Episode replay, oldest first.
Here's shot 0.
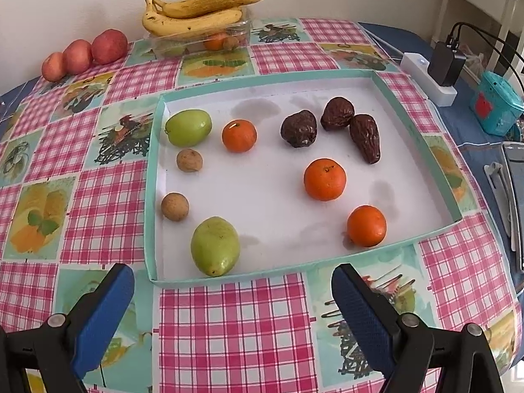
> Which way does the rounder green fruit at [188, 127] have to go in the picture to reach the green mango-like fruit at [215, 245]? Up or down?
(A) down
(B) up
A
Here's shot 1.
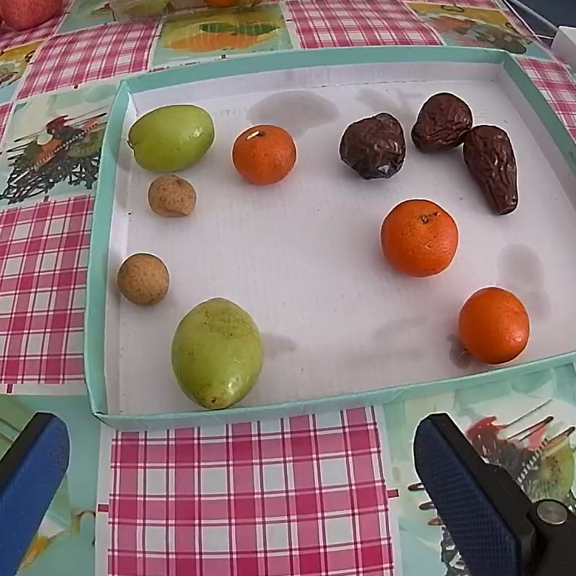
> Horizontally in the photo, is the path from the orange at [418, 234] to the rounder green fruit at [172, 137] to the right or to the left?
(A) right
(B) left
B
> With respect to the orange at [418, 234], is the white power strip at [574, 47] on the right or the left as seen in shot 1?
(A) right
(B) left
A
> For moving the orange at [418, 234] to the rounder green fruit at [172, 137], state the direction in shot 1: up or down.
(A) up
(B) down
A
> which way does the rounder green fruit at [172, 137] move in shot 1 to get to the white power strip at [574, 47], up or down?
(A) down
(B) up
B
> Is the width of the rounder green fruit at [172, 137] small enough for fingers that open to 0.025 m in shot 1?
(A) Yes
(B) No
B
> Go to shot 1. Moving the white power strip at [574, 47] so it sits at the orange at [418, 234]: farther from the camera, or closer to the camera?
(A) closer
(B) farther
A
